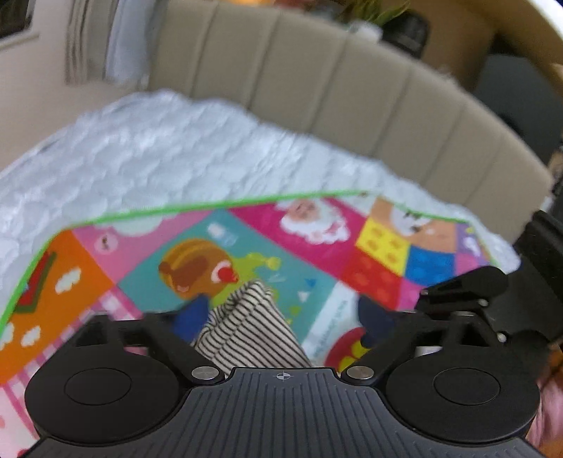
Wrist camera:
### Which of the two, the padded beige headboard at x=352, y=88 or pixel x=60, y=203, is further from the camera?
The padded beige headboard at x=352, y=88.

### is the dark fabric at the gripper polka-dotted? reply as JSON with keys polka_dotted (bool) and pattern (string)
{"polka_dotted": false, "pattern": "thin light stripes"}

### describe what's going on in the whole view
A black gripper is reaching over a bed, with a dark fabric item with thin light stripes bunched up between its fingers. Under it is a multicoloured patchwork-print cloth with a green edge, spread over a white quilted surface. A padded headboard curves along the back, with blurry items behind it.

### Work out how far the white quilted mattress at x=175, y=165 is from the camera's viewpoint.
Around 41.1 cm.

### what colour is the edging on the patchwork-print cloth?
bright green

